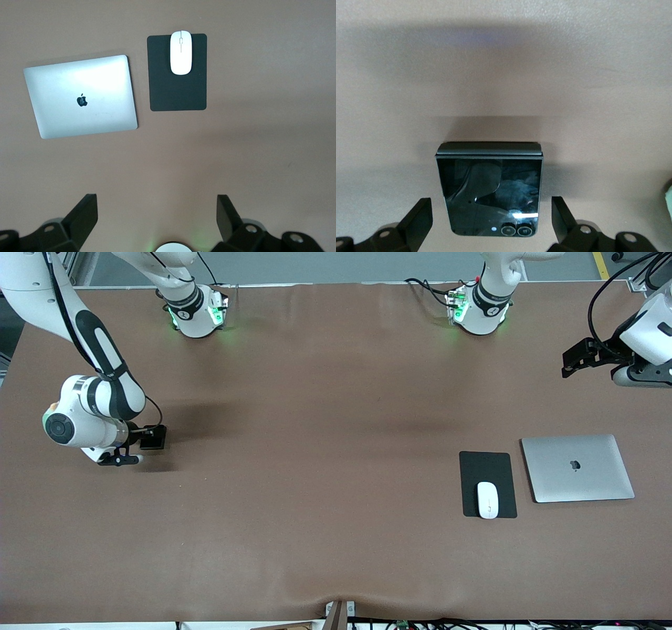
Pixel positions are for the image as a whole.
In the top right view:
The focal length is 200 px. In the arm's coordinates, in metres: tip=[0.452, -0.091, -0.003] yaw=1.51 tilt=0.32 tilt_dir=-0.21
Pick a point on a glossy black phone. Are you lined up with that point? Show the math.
Glossy black phone: pixel (488, 189)
Spot straight below the gripper: (491, 200)
Error right in the image: about 0.000 m
Error up in the image: about 0.020 m
Image right, in the arm's axes = (cos(yaw), sin(yaw)) = (cos(1.51), sin(1.51)) = (0.061, 0.998)
Image up, in the arm's axes = (-sin(yaw), cos(yaw)) = (-0.998, 0.061)
Move = error right * image right + error up * image up = 0.000 * (0.061, 0.998) + 0.020 * (-0.998, 0.061) = (-0.020, 0.001) m
Goal = tip + move = (0.452, -0.091) + (-0.020, 0.001) = (0.432, -0.090) m
Distance to move = sqrt((-0.020)^2 + 0.001^2) = 0.02002 m
Lined up (within 0.02 m)? 0.02002 >= 0.02, so no
